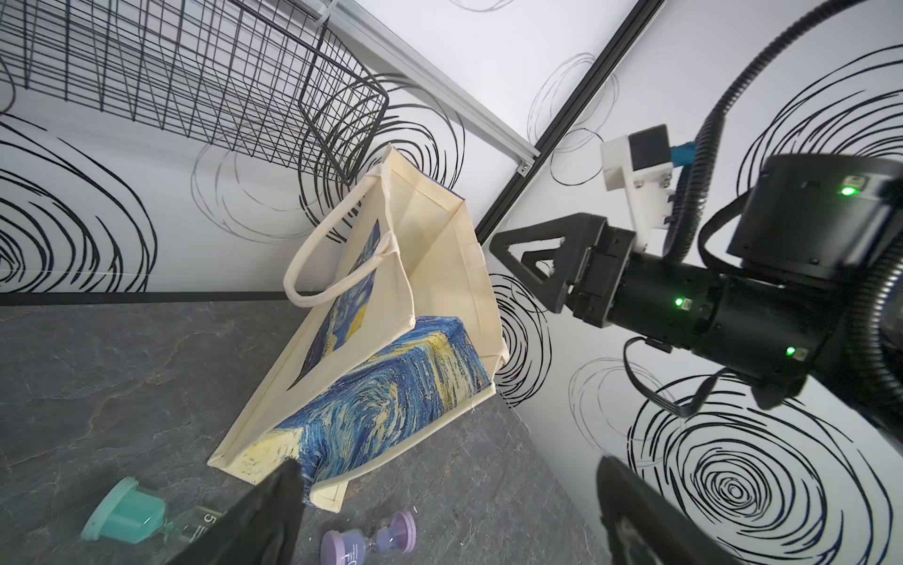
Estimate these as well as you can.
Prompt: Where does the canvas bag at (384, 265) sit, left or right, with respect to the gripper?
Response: left

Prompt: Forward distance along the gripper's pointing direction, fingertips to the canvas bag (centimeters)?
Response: 21.1 centimetres

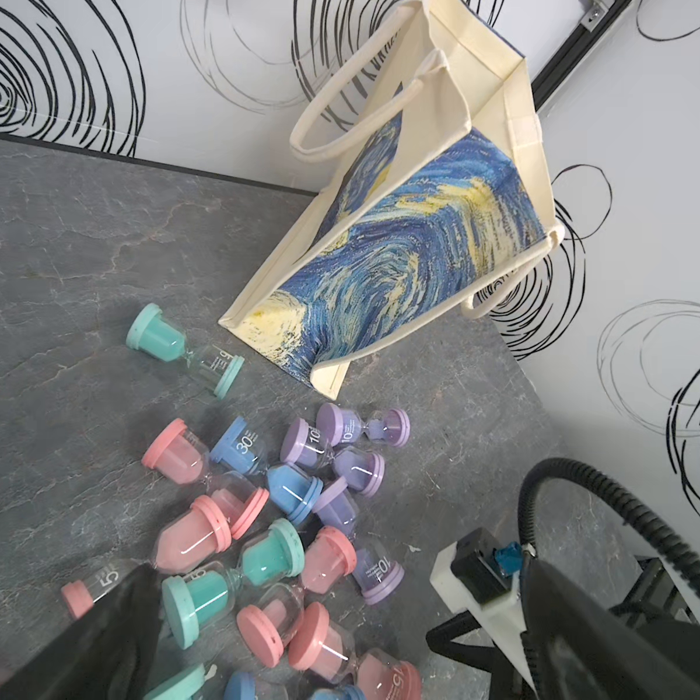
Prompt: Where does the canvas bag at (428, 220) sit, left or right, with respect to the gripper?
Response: right

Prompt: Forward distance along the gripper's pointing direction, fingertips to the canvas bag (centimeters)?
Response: 29.6 centimetres

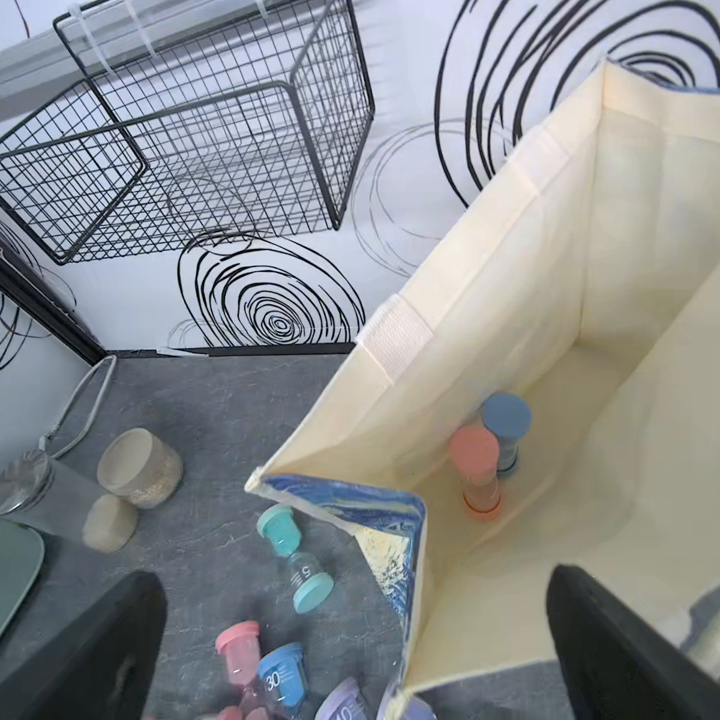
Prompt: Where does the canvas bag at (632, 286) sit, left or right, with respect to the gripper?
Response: right

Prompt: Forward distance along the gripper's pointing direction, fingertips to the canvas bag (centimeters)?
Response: 30.0 centimetres

